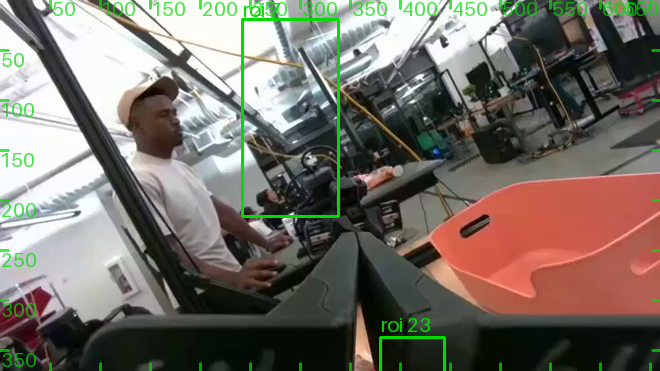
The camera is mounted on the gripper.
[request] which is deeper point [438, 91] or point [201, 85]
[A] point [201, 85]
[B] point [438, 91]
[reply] B
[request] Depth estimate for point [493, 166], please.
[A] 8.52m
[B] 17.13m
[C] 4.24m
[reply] C
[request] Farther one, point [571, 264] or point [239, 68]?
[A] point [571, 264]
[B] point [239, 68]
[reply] B
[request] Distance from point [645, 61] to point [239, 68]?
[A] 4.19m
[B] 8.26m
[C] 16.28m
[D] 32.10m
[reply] A
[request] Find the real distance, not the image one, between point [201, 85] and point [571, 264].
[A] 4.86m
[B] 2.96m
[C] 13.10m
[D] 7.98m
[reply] B
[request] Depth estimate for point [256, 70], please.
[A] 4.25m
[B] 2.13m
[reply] A
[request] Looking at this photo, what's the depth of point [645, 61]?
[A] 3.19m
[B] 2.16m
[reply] A
